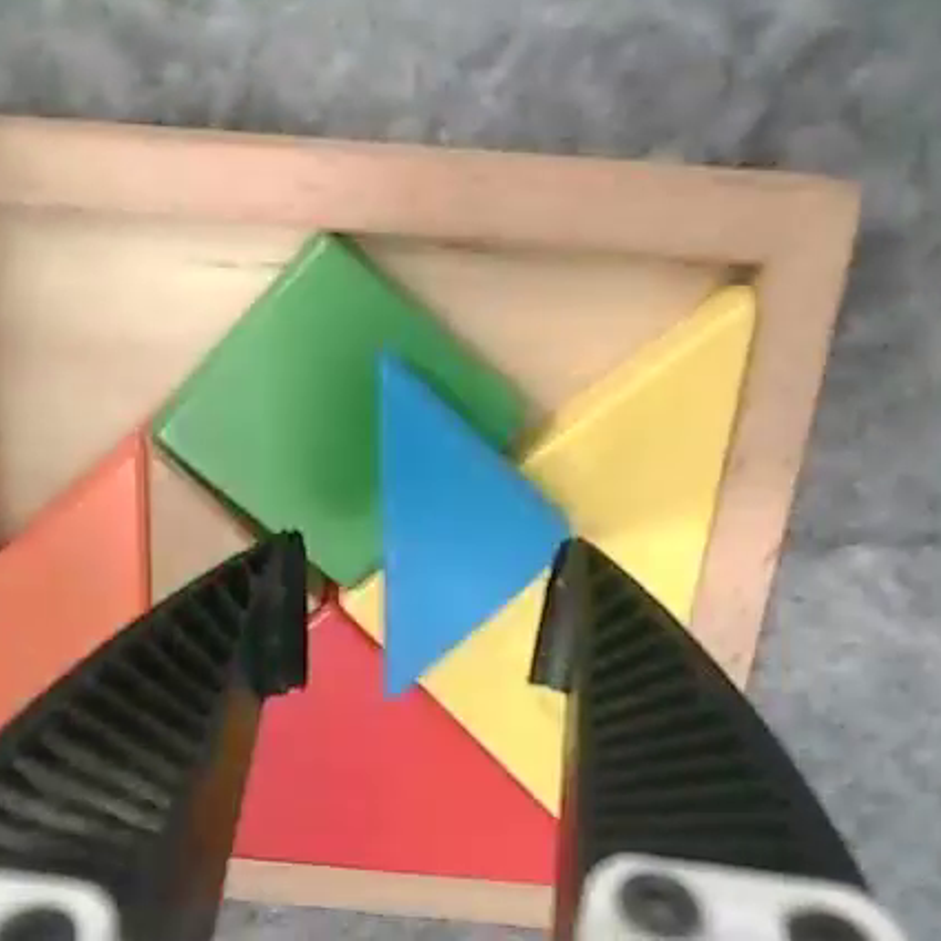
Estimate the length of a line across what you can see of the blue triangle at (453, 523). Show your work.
Physical size ≈ 2.4 cm
Edges: (383, 524), (567, 522)
Size in the image = √((567 − 383)² + (524 − 522)²) = 184 px
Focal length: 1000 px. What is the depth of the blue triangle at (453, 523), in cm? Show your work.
Depth = focal length × physical size / size in the image = 1000 × 2.4 / 184 = 13.0 cm
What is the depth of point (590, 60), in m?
0.122
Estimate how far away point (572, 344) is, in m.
0.133
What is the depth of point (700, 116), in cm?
12.4
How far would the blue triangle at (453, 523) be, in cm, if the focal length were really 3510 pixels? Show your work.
Depth = focal length × physical size / size in the image = 3510 × 2.4 / 184 = 45.8 cm
